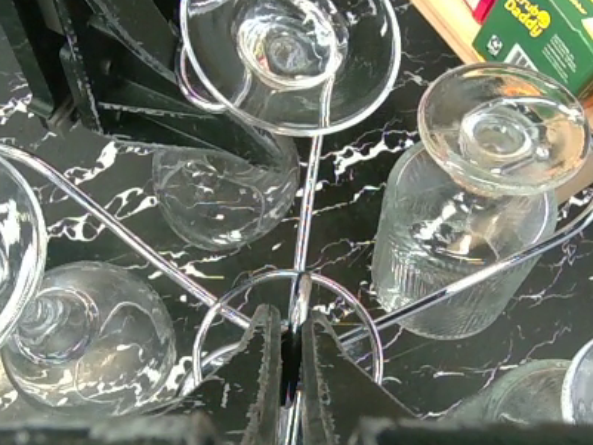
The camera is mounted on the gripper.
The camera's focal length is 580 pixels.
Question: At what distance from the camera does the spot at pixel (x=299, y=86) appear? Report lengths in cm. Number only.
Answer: 18.8

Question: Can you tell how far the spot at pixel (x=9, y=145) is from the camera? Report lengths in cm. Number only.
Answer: 54.0

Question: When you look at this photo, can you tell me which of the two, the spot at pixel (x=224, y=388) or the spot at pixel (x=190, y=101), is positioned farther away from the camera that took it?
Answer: spot at pixel (x=190, y=101)

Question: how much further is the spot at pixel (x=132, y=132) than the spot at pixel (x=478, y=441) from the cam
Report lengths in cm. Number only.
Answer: 21.4

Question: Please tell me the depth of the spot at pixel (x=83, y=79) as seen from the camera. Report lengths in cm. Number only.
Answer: 21.3

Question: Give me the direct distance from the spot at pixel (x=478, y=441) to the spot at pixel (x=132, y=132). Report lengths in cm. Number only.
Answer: 23.4

